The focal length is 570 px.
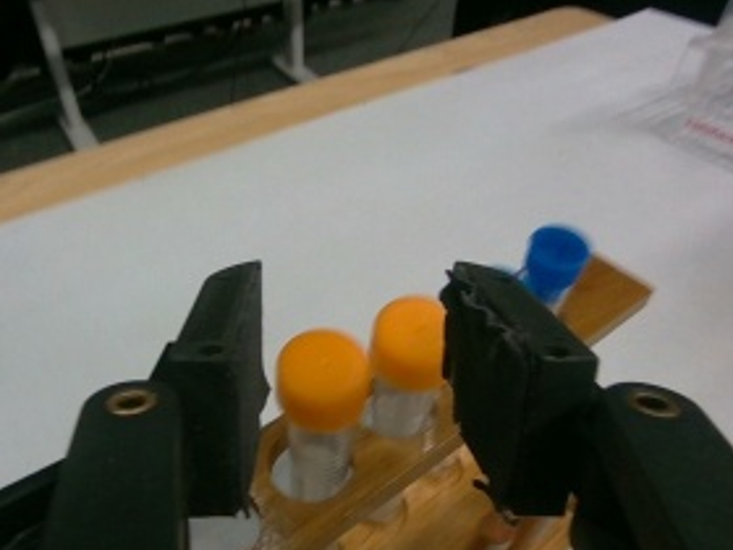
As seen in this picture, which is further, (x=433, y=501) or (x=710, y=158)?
(x=710, y=158)

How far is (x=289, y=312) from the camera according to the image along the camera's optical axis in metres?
0.304

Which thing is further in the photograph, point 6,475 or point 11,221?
point 11,221

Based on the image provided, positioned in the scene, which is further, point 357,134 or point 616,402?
point 357,134

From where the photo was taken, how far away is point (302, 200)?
0.380 m

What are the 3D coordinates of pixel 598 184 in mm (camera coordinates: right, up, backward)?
(159, 62, -415)

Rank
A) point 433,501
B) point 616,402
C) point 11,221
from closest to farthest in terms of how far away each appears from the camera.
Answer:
point 616,402 < point 433,501 < point 11,221

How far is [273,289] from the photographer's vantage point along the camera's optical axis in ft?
1.039

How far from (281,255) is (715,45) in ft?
1.095

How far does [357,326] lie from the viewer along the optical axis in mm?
301

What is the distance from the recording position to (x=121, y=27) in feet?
5.056

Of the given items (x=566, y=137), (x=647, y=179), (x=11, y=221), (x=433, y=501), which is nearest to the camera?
(x=433, y=501)

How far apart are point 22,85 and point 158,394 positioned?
7.088ft

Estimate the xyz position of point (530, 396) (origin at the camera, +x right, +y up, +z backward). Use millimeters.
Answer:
(20, -15, -74)

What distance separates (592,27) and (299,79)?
1.298m

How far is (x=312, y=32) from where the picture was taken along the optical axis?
2.230 m

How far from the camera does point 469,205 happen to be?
0.387 meters

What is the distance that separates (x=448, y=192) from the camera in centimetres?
39.6

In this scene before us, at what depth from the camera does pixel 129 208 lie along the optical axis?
1.192 ft

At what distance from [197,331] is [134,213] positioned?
0.310 metres

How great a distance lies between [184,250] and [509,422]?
290mm

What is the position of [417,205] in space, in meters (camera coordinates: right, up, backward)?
(0.033, 0.046, -0.384)

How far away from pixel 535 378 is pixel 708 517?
2.4 centimetres
